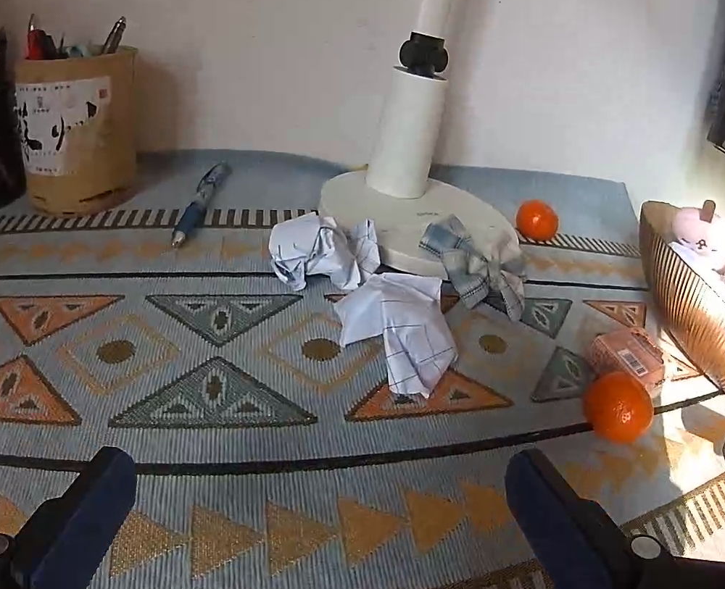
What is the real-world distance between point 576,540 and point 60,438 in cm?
18.0

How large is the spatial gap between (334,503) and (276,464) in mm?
28

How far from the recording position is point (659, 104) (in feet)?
1.436

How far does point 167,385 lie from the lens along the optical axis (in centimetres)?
17.9

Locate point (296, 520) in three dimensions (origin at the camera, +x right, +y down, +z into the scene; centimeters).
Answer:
(-2.2, 8.0, 14.3)

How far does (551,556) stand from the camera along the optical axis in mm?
77

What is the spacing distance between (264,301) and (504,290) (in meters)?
0.144

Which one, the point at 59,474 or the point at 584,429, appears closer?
the point at 59,474

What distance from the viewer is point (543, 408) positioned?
8.43 inches

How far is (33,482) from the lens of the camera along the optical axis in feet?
0.404

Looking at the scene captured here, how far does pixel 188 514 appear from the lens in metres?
0.134

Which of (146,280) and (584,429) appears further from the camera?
(146,280)

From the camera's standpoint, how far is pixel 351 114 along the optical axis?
38.6 cm

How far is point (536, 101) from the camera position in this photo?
0.415 metres

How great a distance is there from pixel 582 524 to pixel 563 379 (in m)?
0.179

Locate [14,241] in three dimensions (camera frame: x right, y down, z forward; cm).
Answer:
(-24.2, -4.2, 24.3)
